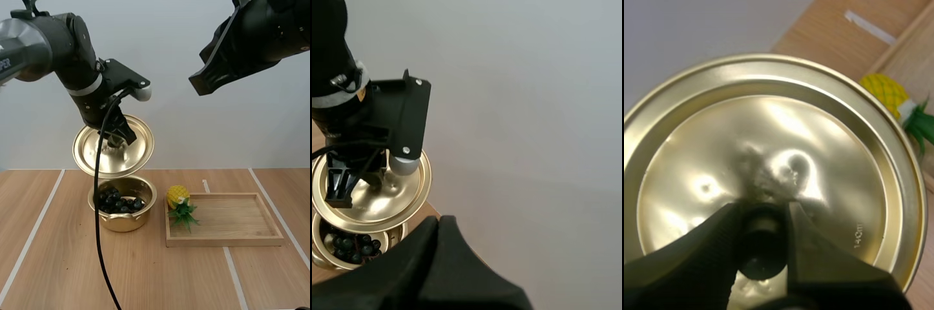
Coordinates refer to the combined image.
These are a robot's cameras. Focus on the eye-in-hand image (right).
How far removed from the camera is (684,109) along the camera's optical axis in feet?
0.449

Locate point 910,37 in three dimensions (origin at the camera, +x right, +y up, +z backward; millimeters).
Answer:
(175, 157, -323)

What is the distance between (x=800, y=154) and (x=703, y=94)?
6.0 centimetres

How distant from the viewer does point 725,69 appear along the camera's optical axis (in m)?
0.132

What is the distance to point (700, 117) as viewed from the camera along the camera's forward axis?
0.140m

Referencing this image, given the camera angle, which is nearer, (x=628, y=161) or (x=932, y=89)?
(x=628, y=161)

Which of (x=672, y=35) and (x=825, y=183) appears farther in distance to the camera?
(x=672, y=35)

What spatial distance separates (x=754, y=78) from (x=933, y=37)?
1.003ft

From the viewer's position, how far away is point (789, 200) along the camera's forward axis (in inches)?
5.49

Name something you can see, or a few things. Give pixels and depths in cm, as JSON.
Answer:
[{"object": "lid", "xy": [775, 155], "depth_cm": 13.9}]

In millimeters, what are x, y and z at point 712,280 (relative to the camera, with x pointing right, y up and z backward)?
(-24, -45, -90)

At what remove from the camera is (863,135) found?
134mm

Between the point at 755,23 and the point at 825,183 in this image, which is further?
the point at 755,23

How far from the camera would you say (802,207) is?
14.0cm

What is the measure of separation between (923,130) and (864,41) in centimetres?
16.3

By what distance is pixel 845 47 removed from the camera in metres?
0.356

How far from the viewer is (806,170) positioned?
0.455 ft

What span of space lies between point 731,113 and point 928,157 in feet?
0.862
